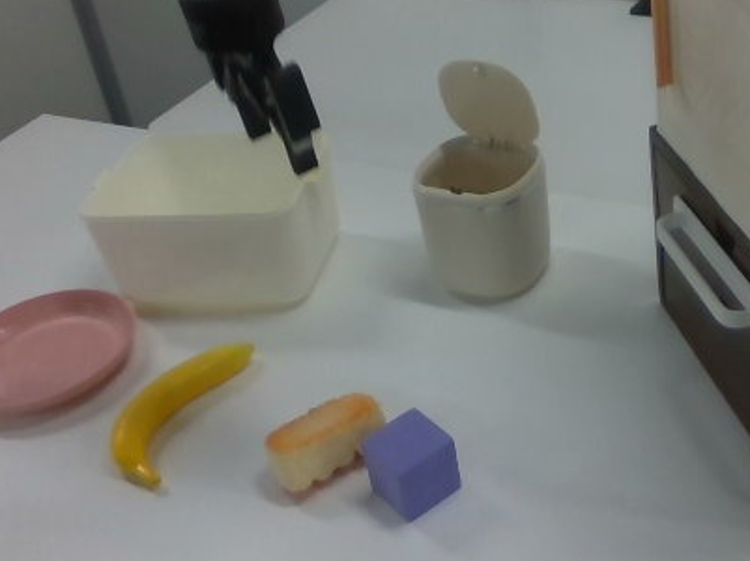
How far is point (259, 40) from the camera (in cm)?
89.2
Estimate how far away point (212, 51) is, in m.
0.894
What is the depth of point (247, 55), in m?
0.902
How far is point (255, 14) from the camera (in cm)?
88.2
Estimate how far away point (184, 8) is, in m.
0.884
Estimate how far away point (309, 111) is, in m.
0.903
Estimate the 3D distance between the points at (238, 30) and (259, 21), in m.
0.018
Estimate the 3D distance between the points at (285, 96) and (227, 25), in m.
0.069
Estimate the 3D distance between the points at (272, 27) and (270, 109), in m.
0.066
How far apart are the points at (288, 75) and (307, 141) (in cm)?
6.6
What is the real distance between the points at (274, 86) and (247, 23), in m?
0.054
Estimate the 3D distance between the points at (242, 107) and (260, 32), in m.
0.122
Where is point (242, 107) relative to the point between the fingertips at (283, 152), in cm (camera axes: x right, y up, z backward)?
-3.8, 4.0, -0.9
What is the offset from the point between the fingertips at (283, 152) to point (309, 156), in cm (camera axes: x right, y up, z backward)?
3.1, -0.7, 5.0
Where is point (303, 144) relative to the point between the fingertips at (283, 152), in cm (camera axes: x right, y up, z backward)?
2.7, 0.2, 5.5
